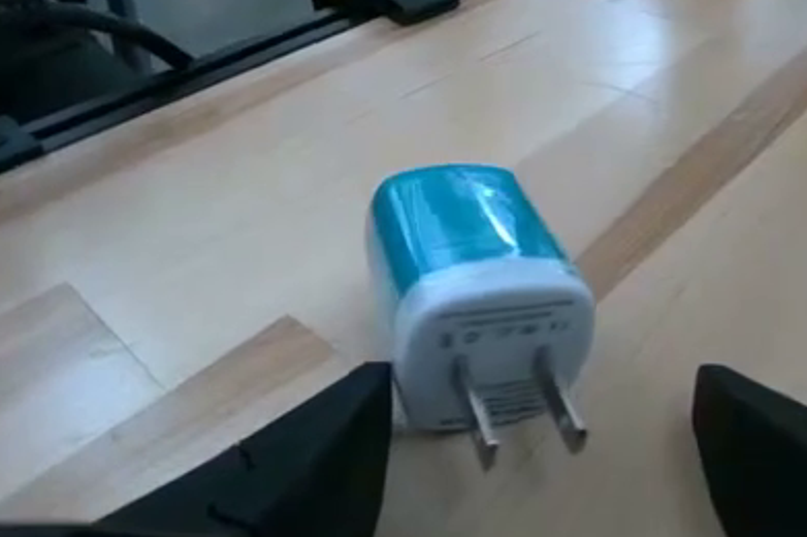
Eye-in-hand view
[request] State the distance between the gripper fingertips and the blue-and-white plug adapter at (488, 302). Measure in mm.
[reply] About 27 mm
